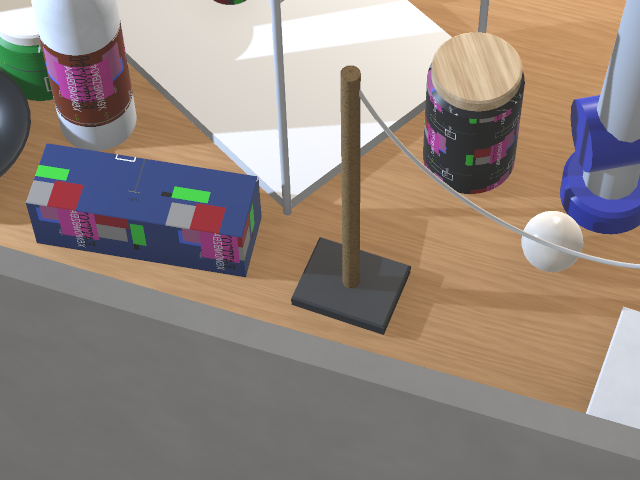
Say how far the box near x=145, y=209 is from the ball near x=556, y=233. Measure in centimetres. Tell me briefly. 38 centimetres
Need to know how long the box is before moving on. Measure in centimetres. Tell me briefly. Roughly 21 centimetres.
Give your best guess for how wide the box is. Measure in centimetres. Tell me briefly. Close to 9 centimetres.
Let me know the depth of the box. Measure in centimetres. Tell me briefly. That's 165 centimetres.
